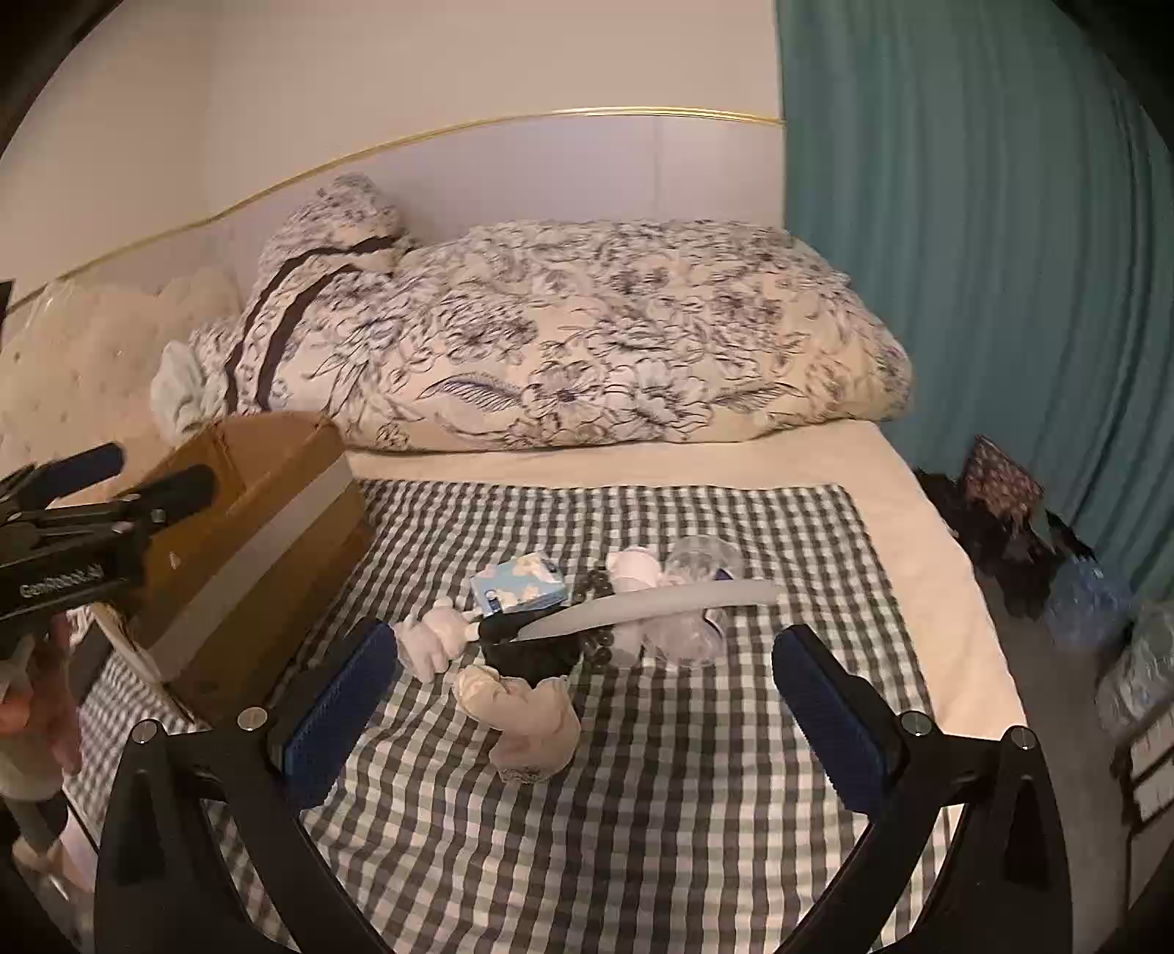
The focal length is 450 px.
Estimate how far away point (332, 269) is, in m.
0.623
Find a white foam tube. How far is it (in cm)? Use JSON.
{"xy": [662, 601], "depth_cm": 29.1}
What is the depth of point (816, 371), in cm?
54.4
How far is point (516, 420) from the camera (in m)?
0.544
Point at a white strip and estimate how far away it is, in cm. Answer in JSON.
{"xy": [242, 571], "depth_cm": 25.9}
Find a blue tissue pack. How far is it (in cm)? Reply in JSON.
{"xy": [527, 581], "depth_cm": 37.3}
